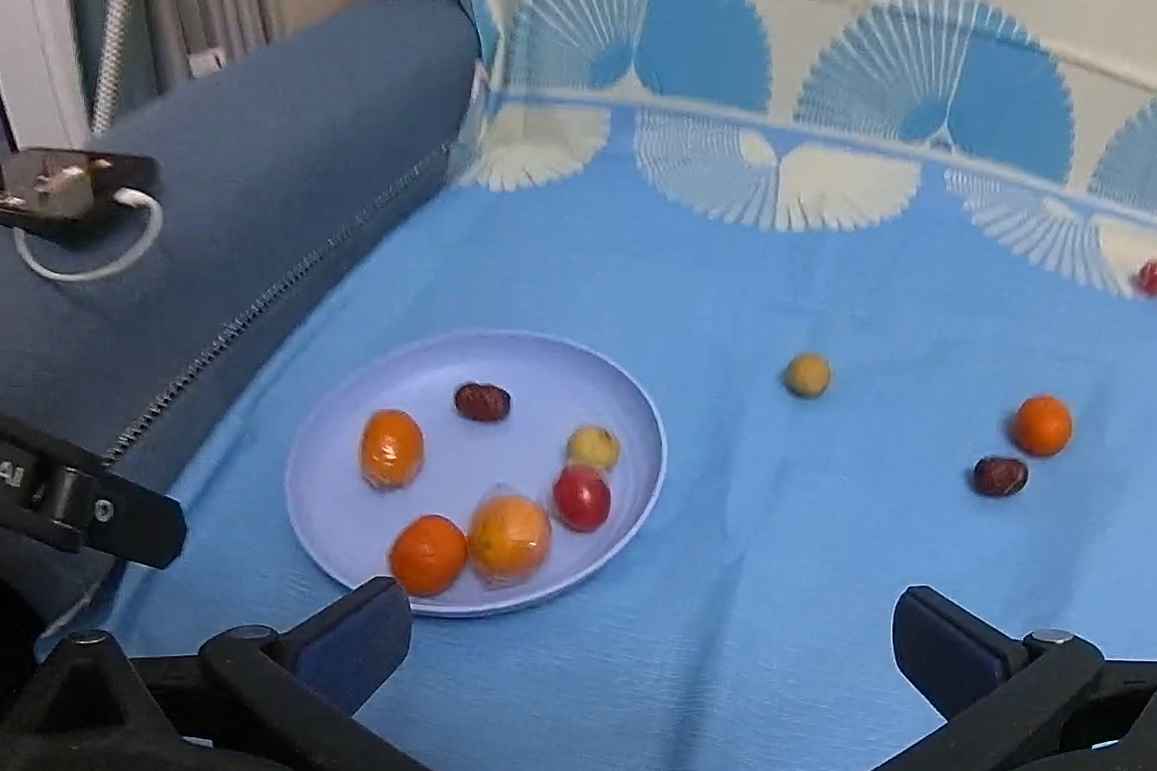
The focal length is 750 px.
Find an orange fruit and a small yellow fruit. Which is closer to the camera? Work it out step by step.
Orange fruit: pixel (428, 553), depth ≈ 31.8 cm
Small yellow fruit: pixel (595, 449), depth ≈ 38.0 cm
Comparison: 31.8 < 38.0
Closer to the camera: orange fruit
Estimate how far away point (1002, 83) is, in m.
0.602
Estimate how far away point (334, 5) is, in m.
0.929
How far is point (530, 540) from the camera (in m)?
0.329
